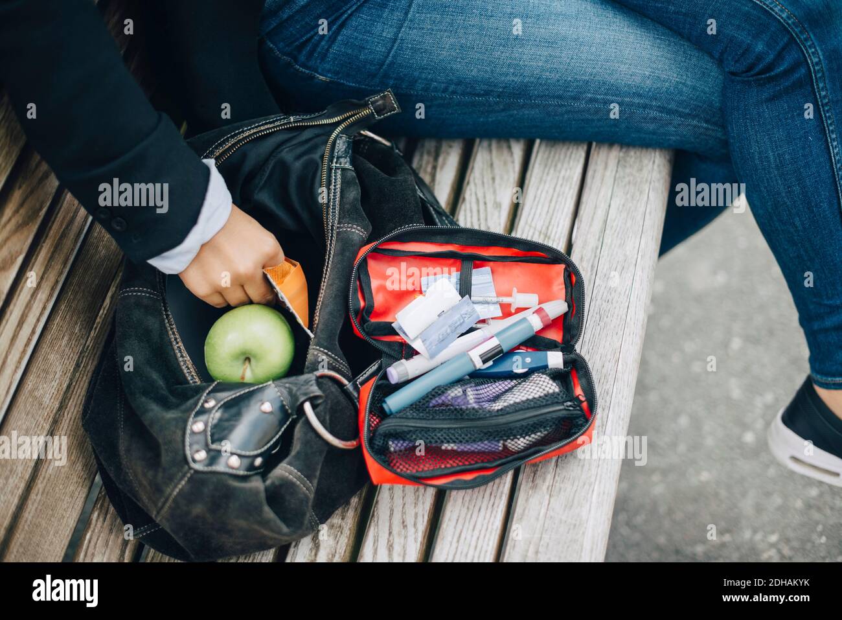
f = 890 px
Find the distance between the blue insulin pen seen at (474,358) and the camera. [inches]
~29.1 in
Find the distance between the white shirt cuff seen at (201,227) and the camera. [inches]
~27.0 in
Find the distance between the red medical pouch seen at (468,405) and the camera. [inches]
~28.1 in
